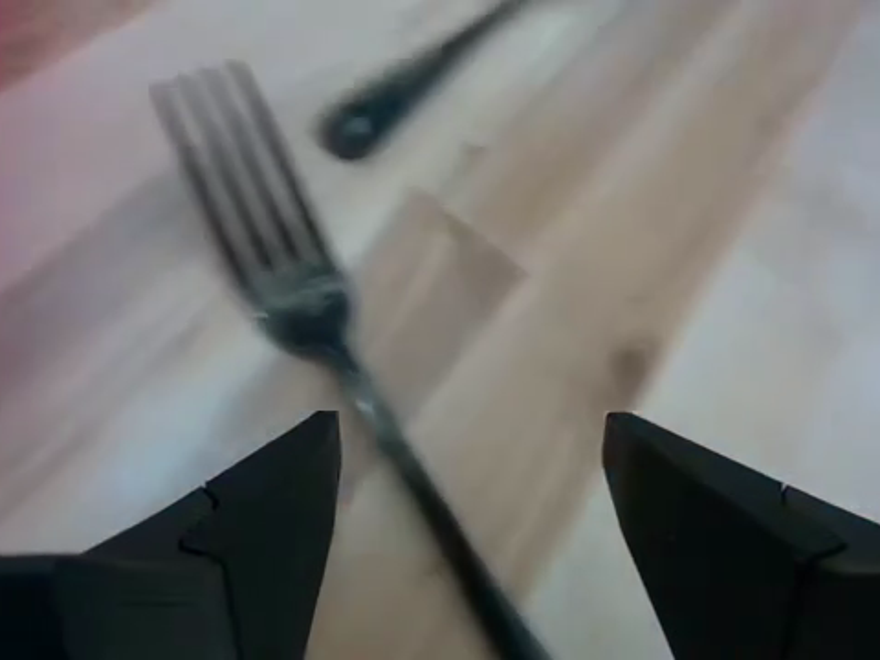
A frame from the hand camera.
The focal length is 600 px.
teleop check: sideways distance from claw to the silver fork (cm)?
4.2 cm to the left.
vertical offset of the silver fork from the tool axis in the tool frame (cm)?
1.9 cm up.
